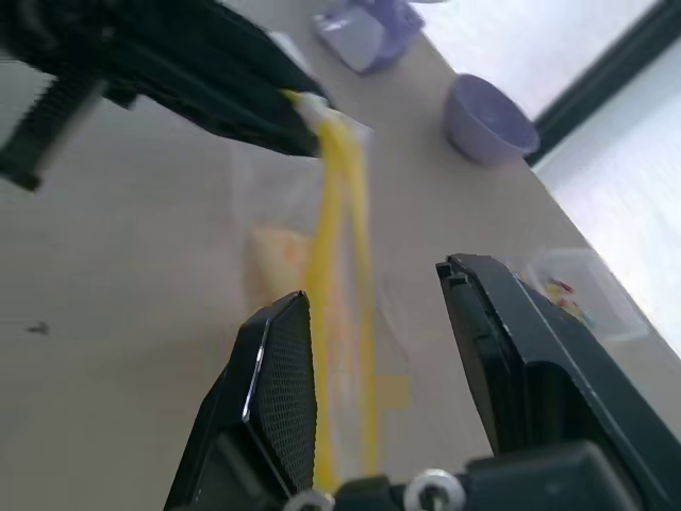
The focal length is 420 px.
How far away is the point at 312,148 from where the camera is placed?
0.514 ft

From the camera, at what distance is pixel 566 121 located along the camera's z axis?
740 millimetres

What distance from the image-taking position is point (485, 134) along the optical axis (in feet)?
1.636

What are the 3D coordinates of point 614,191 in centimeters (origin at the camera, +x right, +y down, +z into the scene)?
(47.6, -11.1, 71.2)

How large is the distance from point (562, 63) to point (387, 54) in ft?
1.387

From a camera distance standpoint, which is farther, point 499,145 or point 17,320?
point 499,145

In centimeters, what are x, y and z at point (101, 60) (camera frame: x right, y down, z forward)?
(-7.7, -6.4, 13.6)

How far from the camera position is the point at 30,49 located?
0.135 metres

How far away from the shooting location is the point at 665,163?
2.174ft

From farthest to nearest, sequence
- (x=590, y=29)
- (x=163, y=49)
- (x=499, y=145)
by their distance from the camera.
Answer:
(x=590, y=29), (x=499, y=145), (x=163, y=49)

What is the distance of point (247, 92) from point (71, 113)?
2.32 inches

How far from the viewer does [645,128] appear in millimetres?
670

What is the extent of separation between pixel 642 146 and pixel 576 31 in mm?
228

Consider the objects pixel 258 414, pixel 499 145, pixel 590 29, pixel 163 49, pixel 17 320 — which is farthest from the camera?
pixel 590 29

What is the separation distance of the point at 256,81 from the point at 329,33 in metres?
0.417

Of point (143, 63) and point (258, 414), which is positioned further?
point (143, 63)

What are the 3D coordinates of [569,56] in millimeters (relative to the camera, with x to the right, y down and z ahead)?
(411, -350, 731)

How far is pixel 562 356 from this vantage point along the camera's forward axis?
0.062 metres

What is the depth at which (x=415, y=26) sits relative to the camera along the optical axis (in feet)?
1.672

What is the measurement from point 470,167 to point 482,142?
0.141ft

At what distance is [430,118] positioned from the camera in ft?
1.858

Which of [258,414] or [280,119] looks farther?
[280,119]

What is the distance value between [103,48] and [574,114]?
798 mm
